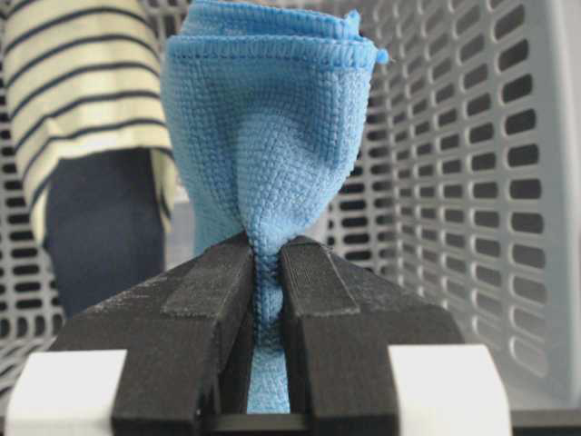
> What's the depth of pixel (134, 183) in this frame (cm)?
37.5 centimeters
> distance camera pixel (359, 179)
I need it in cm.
50.2 centimeters
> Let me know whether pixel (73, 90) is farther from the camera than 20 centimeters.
yes
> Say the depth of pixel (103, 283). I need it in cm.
36.6 centimeters
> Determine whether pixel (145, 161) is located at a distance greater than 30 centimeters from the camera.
yes
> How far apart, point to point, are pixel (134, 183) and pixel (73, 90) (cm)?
6.8 centimeters
